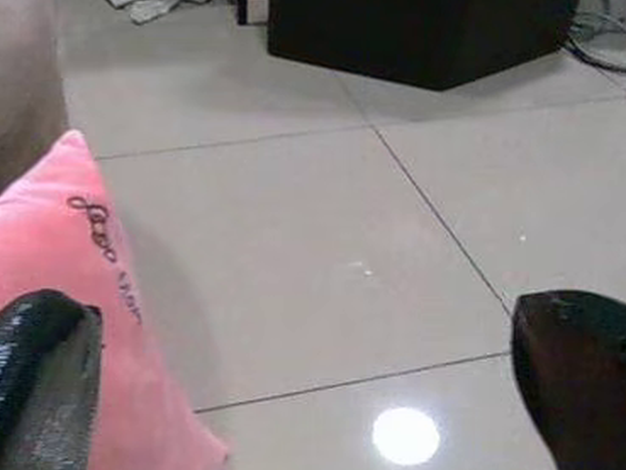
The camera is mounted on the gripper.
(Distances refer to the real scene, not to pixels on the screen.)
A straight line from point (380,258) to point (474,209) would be 7 inches long.
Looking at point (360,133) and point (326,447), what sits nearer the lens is point (326,447).
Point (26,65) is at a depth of 24 inches.
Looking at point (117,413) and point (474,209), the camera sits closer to point (117,413).
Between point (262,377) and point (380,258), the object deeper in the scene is point (380,258).
